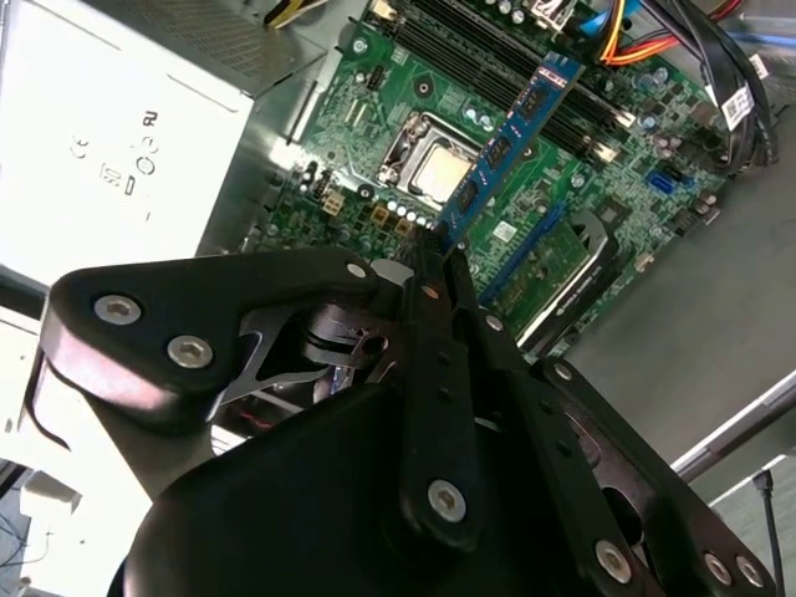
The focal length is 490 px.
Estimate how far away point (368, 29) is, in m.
0.276
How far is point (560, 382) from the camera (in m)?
0.116
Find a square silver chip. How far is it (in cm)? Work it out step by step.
Pixel: (429, 158)
Endpoints: (426, 196), (455, 148)
Apparent size = √((455 - 426)² + (196 - 148)²) = 56 px
True size ≈ 3.5 cm
Depth = focal length × true size / apparent size = 490 × 3.5 / 56 = 30.6 cm
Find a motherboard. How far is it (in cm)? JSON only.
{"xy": [373, 111], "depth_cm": 29.9}
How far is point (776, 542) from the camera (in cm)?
42.5
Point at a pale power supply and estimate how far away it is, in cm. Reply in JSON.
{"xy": [111, 124], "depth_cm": 16.8}
